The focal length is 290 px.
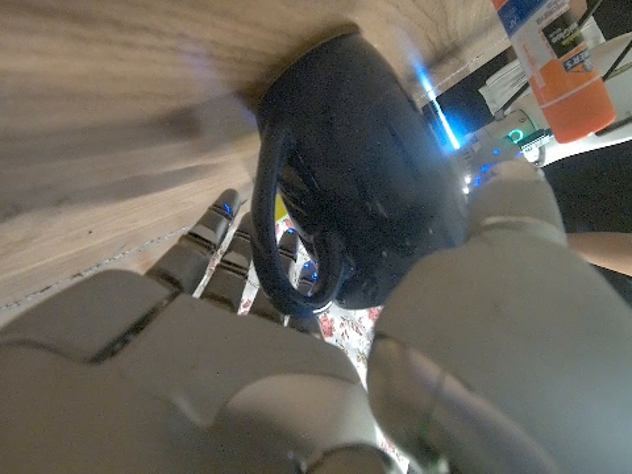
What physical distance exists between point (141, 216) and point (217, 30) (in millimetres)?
143

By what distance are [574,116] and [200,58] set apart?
0.21m

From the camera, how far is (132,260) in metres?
0.29

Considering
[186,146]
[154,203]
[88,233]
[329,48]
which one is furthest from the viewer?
[154,203]

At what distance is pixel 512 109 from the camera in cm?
33.0

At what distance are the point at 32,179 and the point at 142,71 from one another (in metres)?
0.05

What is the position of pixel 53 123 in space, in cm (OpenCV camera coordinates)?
(-6.8, -2.7, 7.0)

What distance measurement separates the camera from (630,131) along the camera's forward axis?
30.2cm

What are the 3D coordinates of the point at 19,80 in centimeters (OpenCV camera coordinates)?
(-6.1, -3.0, 5.5)

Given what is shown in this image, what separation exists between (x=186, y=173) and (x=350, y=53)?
0.347 ft

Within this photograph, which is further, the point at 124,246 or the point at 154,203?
the point at 124,246

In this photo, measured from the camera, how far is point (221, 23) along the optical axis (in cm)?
7.7

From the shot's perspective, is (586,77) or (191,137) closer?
(191,137)

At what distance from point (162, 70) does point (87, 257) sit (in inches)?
6.73

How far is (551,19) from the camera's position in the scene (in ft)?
0.58

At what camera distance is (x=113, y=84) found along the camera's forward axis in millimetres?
72

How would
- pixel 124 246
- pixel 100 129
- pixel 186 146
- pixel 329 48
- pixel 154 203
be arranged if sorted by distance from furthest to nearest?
pixel 124 246 > pixel 154 203 > pixel 186 146 > pixel 329 48 > pixel 100 129

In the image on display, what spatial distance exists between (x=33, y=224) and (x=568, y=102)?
27.7 cm

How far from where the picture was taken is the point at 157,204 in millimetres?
180

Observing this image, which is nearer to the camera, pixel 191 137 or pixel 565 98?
pixel 191 137

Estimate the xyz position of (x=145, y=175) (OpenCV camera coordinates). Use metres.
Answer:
(-0.081, -0.027, 0.132)

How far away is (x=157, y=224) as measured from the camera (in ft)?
0.74

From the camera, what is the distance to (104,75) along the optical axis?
0.07 metres
